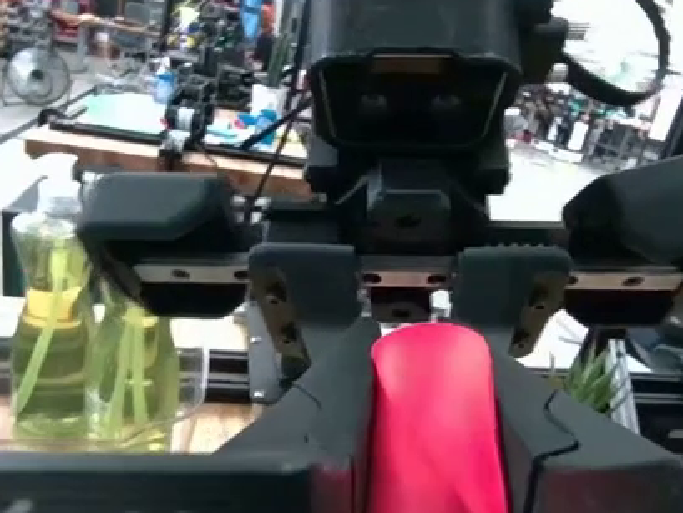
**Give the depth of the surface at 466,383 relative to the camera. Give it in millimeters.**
78

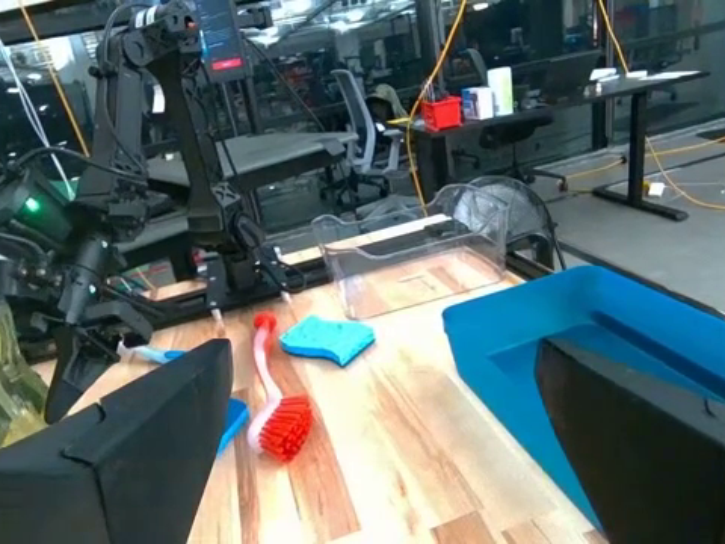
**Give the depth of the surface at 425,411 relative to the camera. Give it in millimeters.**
465

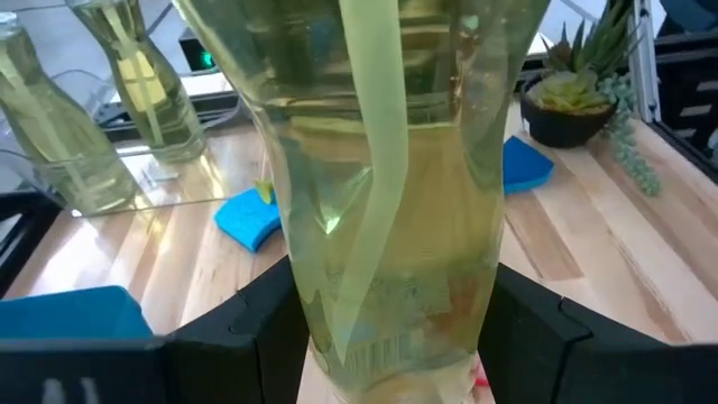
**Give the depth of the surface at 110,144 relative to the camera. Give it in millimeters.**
408

